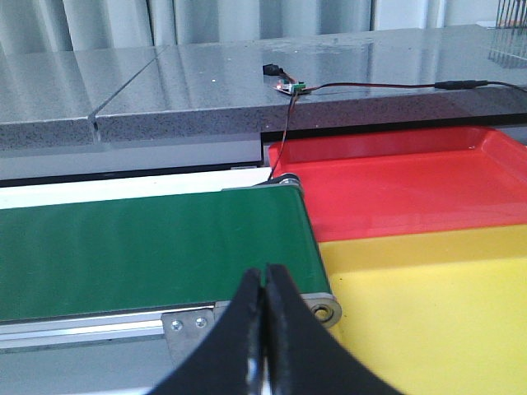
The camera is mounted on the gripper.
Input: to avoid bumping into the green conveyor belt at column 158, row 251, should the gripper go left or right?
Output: right
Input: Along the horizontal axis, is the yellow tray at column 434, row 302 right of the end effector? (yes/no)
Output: yes
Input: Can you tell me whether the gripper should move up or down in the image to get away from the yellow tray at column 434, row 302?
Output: up
